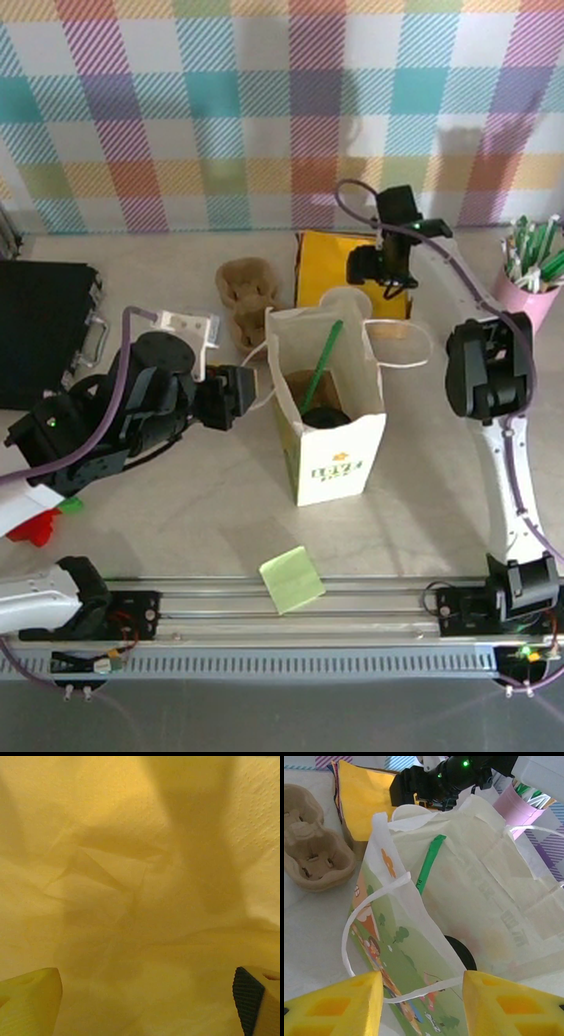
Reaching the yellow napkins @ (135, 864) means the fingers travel 0.005 metres left, 0.036 metres up and 0.032 metres forward.
